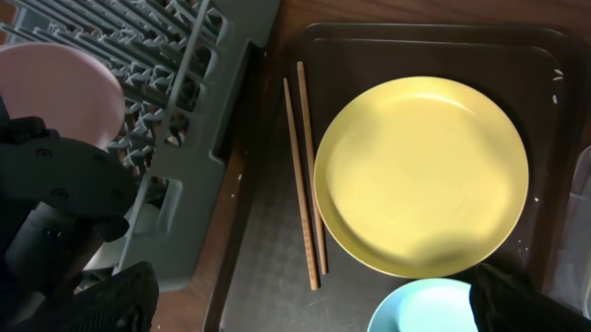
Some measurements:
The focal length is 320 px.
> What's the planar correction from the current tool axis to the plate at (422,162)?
right: 4.2 in, then down: 1.8 in
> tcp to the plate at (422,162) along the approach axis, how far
8.3 in
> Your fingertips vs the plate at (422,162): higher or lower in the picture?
lower
